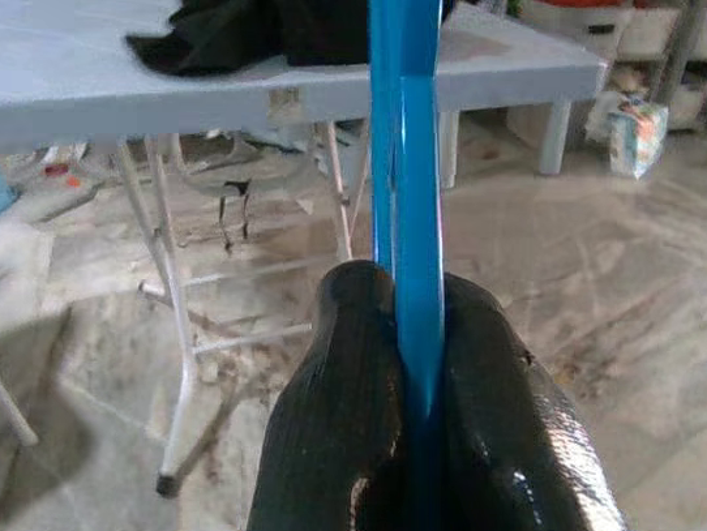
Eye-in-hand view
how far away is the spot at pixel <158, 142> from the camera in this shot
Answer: Maybe 91.0 cm.
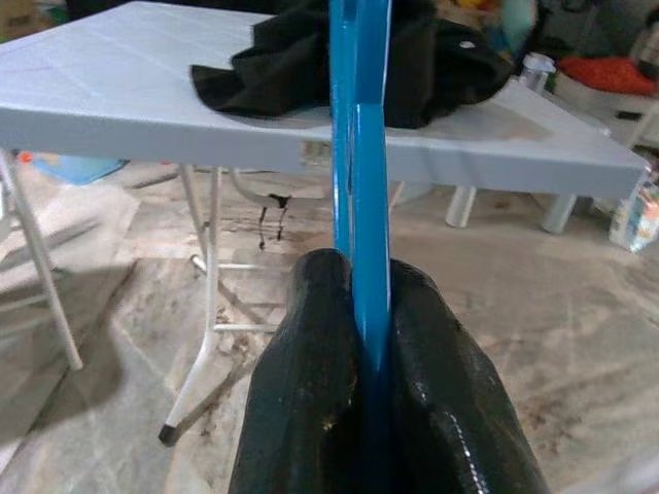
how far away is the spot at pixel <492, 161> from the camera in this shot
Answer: Maybe 43.1 cm.
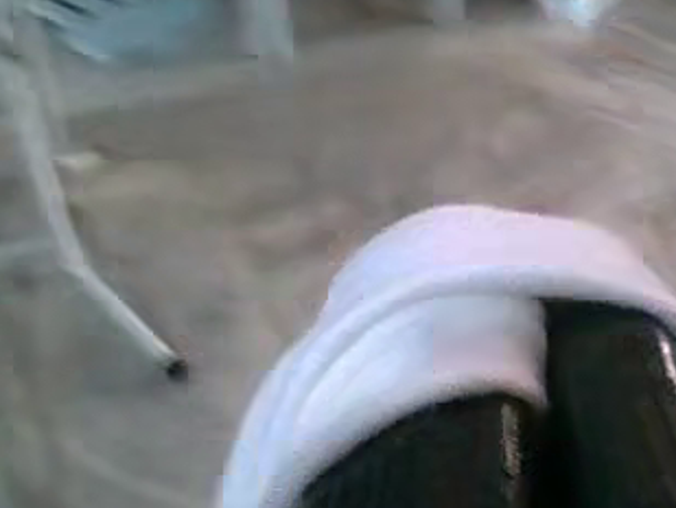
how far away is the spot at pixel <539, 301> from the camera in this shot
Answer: Maybe 7.5 cm.
